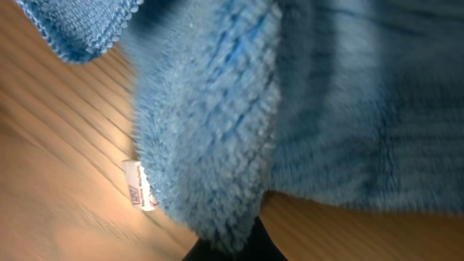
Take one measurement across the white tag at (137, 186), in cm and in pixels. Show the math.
True size: about 2.8 cm
Endpoints: (127, 160), (147, 211)
Apparent size = sqrt((147 - 127)^2 + (211 - 160)^2) = 55 px
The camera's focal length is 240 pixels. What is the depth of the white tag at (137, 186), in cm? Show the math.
Distance = focal length * true size / apparent size = 240 * 2.8 / 55 = 12.2 cm
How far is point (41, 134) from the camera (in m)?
0.117
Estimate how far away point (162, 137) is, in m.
0.098
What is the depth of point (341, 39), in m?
0.094
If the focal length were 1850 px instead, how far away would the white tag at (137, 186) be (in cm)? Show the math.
Distance = focal length * true size / apparent size = 1850 * 2.8 / 55 = 94.2 cm
